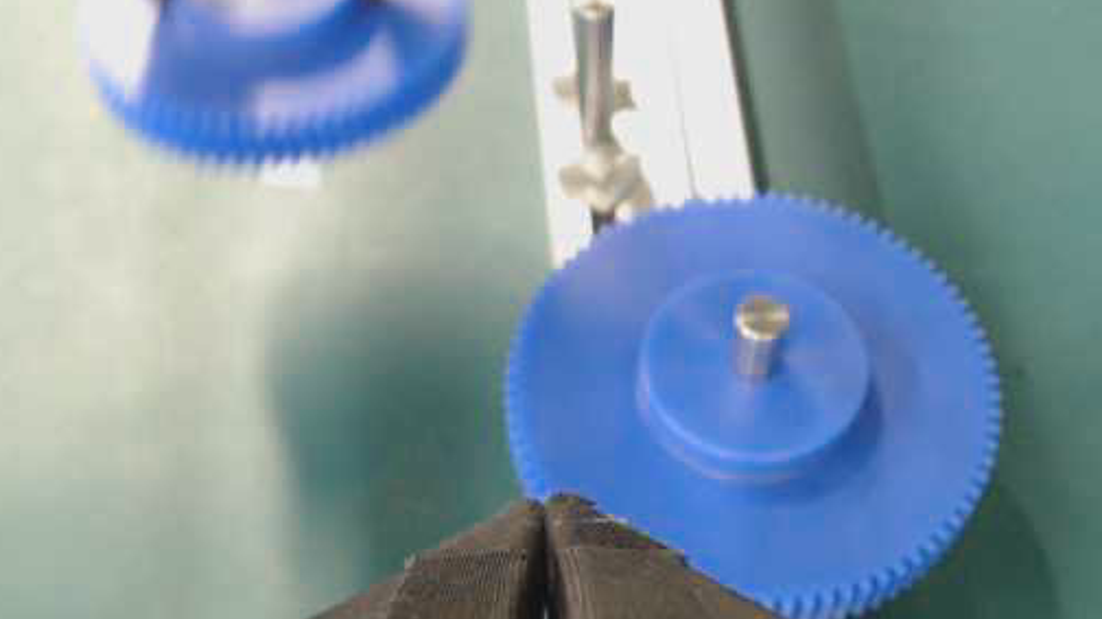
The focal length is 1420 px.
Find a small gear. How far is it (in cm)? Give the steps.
Position in the image: (810, 447)
Endpoints: (546, 285), (983, 491)
Size in the image = sqrt((983 - 546)**2 + (491 - 285)**2) = 483 px
Physical size ~ 11.5 cm
Depth = focal length * physical size / size in the image = 1420 * 11.5 / 483 = 33.8 cm
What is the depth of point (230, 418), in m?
0.393
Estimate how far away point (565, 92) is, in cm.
43.3
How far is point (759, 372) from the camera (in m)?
0.323
